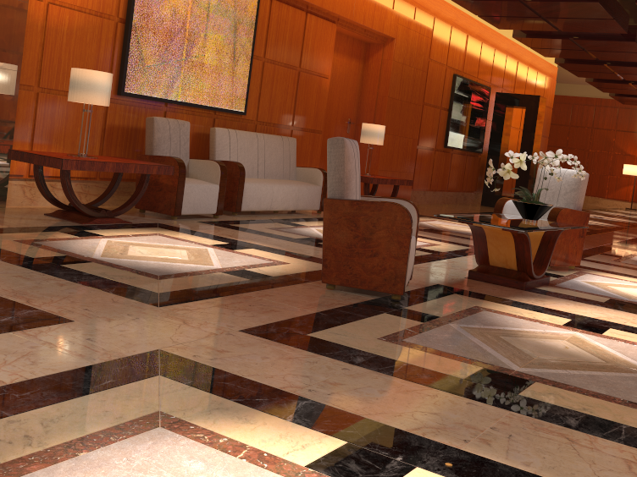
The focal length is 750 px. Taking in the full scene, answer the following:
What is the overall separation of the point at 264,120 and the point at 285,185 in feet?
3.82

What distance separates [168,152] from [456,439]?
565 cm

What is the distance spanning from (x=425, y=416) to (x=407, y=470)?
19.0 inches

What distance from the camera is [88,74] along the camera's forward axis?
6.21m

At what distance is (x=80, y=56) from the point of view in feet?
23.2

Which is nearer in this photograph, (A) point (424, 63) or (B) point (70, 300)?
(B) point (70, 300)

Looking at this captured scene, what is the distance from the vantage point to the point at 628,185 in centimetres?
2536

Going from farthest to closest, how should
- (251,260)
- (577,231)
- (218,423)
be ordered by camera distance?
(577,231) → (251,260) → (218,423)

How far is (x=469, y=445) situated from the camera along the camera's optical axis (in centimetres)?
247

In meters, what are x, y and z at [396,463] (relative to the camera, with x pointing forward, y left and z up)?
(2.27, -0.23, -0.66)

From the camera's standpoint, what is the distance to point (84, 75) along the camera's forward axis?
6.21 m

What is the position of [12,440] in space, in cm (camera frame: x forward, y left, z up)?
(214, 83, -54)

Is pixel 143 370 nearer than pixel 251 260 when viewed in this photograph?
Yes

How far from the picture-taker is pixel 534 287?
583 cm

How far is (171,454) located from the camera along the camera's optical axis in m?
2.16

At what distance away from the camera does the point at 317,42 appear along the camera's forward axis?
10262mm

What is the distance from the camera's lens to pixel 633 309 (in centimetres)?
540

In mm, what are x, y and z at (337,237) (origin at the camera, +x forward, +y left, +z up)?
(4674, -119, 9)

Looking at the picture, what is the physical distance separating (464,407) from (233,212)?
18.6 feet

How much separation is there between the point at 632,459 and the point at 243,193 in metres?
6.19

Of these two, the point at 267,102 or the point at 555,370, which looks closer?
the point at 555,370

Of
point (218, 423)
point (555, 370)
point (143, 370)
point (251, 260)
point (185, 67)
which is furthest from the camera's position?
point (185, 67)

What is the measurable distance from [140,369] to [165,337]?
0.46 meters
